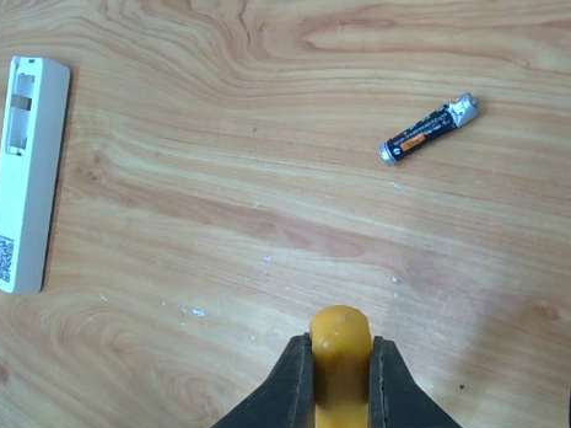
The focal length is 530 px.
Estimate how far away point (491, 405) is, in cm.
20.8
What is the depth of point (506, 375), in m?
0.205
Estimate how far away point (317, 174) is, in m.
0.247
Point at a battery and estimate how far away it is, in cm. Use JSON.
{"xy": [458, 111], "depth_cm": 20.6}
